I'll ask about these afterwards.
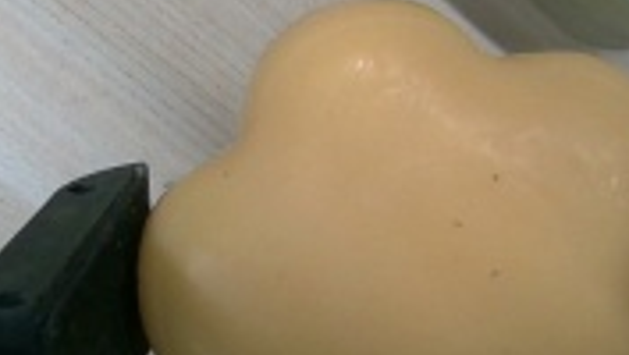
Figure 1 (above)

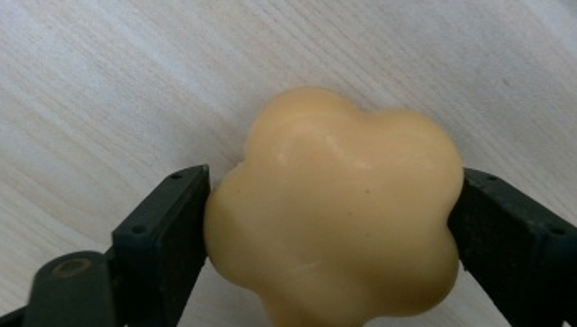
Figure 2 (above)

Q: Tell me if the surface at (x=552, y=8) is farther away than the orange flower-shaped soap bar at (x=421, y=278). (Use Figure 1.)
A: yep
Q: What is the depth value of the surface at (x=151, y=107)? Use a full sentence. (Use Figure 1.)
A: Looking through the camera, the surface at (x=151, y=107) is about 16.4 cm away.
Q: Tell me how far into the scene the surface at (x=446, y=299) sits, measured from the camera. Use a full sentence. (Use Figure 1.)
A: The estimated depth of the surface at (x=446, y=299) from the camera is 7.8 cm.
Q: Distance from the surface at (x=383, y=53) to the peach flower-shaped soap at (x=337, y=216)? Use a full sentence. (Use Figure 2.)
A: The vector from the peach flower-shaped soap at (x=337, y=216) to the surface at (x=383, y=53) has a length of 5.5 cm.
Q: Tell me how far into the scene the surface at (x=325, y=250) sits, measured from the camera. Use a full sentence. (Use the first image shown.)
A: The range from the camera to the surface at (x=325, y=250) is 7.9 cm.
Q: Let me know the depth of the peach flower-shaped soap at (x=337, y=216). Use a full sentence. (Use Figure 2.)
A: The distance from the camera to the peach flower-shaped soap at (x=337, y=216) is 7.6 cm.
